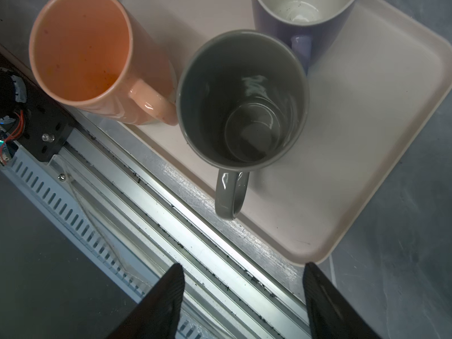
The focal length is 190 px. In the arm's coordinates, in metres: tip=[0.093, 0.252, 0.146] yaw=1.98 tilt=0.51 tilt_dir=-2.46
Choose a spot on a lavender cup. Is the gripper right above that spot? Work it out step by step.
Lavender cup: pixel (301, 30)
Where the gripper would land: (258, 212)
Offset right in the picture: about 0.039 m
Offset up in the picture: about 0.143 m
Picture right, in the arm's axes = (cos(yaw), sin(yaw)) = (cos(1.98), sin(1.98)) = (-0.398, 0.917)
Picture up, in the arm's axes = (-sin(yaw), cos(yaw)) = (-0.917, -0.398)
Move = offset right * picture right + offset up * picture up = 0.039 * (-0.398, 0.917) + 0.143 * (-0.917, -0.398) = (-0.147, -0.021) m
New position = tip + move = (0.093, 0.252) + (-0.147, -0.021) = (-0.054, 0.231) m
Length of the move = sqrt((-0.147)^2 + (-0.021)^2) = 0.148 m
Lined up (within 0.02 m)? 0.148 >= 0.02, so no
